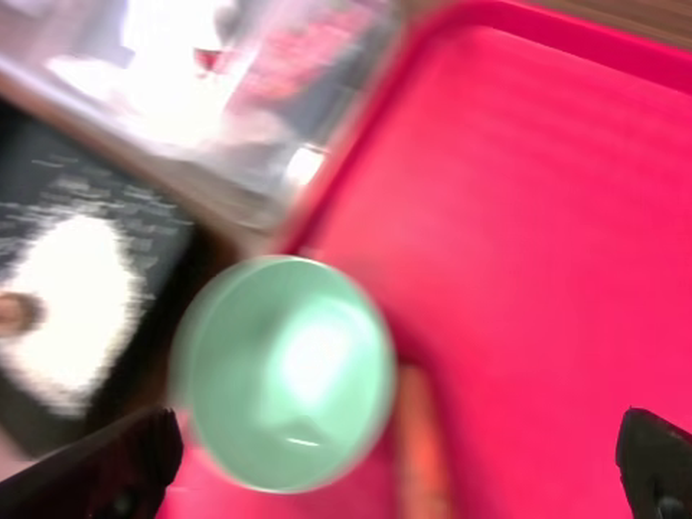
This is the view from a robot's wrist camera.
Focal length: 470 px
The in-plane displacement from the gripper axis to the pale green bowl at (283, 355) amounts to 7.1cm left and 10.4cm down.
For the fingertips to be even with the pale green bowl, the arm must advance 16.6cm.
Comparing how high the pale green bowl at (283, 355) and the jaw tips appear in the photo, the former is higher.
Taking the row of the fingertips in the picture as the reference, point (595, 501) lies below it.
